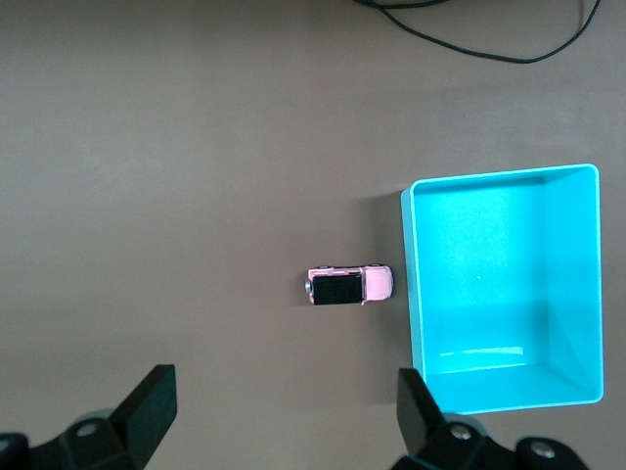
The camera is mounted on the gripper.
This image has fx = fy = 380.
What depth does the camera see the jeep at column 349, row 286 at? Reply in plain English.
The range from the camera to the jeep at column 349, row 286 is 547 millimeters.
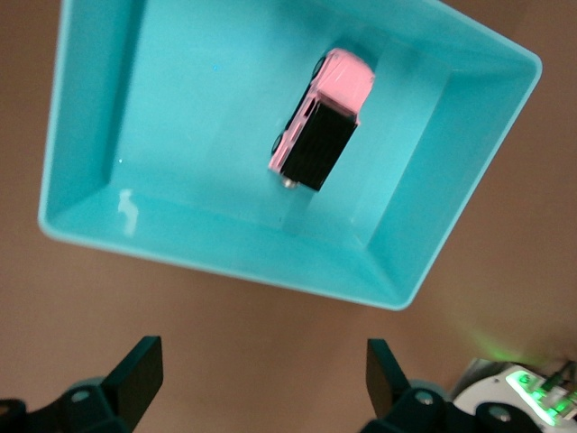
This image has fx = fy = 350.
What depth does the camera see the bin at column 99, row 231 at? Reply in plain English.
The range from the camera to the bin at column 99, row 231 is 271 millimeters.
